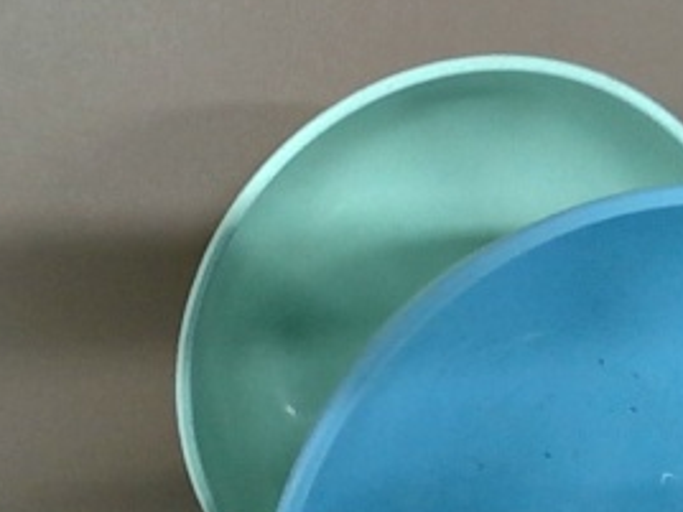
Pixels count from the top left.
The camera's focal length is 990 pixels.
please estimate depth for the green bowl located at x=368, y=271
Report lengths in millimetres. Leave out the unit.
247

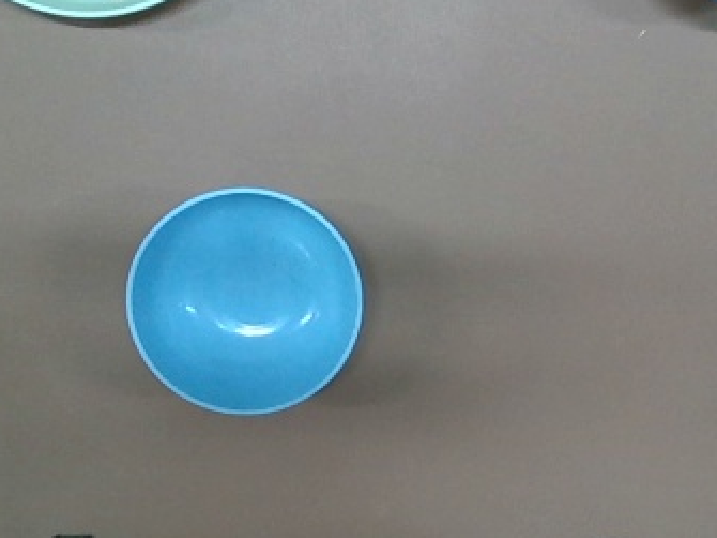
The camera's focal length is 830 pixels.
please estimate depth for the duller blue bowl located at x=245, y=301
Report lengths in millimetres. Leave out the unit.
530

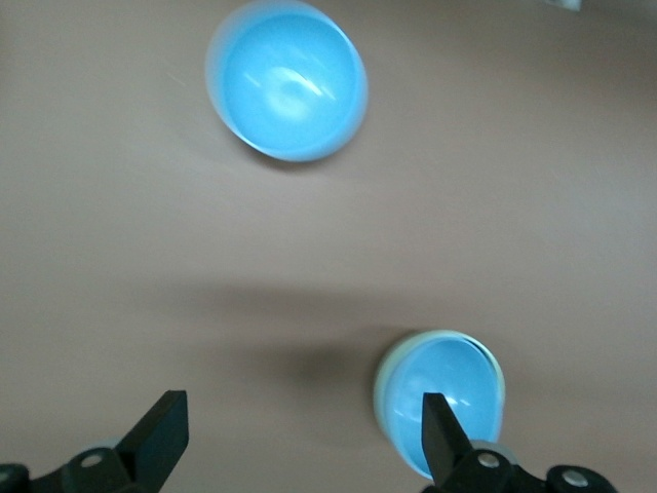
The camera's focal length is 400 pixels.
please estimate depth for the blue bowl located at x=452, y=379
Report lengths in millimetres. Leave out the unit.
450

